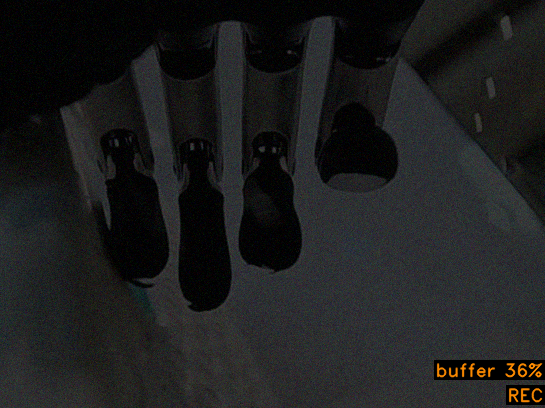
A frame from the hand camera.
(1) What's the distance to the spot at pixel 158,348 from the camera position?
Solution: 114 mm from the camera.
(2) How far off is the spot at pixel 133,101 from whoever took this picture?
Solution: It's 102 mm away.
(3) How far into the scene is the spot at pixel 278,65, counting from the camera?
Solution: Estimated at 112 mm.
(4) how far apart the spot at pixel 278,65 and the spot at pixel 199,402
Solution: They're about 93 mm apart.
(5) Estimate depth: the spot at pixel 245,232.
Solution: It's about 124 mm away.
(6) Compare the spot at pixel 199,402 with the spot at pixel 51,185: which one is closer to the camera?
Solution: The spot at pixel 51,185, I think.
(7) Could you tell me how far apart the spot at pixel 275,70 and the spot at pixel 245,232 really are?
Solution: About 42 mm apart.
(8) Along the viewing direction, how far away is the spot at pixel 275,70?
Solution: About 114 mm from the camera.
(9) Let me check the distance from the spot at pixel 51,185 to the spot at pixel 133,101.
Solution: Best guess: 33 mm.
